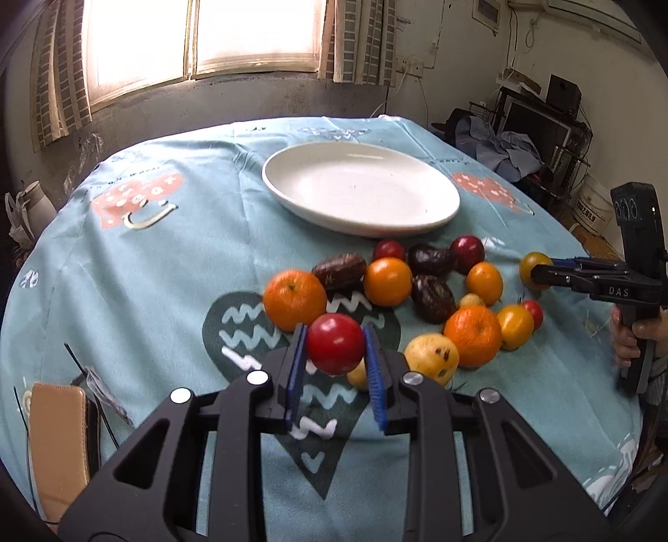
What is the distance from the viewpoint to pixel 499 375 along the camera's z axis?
0.158m

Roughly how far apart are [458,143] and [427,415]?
50.23 inches

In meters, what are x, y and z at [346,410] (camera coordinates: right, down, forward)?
(0.008, 0.089, 0.139)

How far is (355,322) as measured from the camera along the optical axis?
4.60 inches

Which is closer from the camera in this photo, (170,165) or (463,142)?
(170,165)

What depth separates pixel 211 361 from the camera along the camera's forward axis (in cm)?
14.9

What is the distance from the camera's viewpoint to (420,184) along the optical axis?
366 millimetres

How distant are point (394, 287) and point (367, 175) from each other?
0.236m

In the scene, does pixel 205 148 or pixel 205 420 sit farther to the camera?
pixel 205 148

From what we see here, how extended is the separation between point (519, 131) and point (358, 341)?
167.6 cm

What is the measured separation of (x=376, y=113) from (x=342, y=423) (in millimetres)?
1294

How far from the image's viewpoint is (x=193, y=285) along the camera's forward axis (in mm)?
192

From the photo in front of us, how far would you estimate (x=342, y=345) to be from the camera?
4.18 inches

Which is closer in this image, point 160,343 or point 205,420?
point 205,420

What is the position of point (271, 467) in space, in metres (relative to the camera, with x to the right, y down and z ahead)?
(-0.035, 0.114, 0.107)

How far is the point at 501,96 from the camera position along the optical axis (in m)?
1.079

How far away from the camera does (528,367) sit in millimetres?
160

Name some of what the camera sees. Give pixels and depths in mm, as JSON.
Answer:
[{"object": "red tomato", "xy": [335, 350], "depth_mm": 105}]
